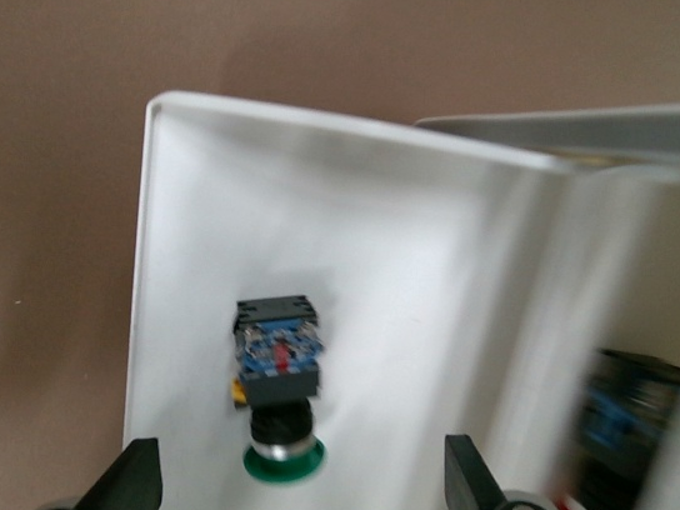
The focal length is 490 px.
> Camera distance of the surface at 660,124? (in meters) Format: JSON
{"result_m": 0.153}
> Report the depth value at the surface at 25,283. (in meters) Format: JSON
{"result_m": 0.269}
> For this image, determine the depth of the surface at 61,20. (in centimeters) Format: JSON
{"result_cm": 24.2}
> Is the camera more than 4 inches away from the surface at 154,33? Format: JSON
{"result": true}
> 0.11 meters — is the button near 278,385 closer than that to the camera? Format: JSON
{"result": false}
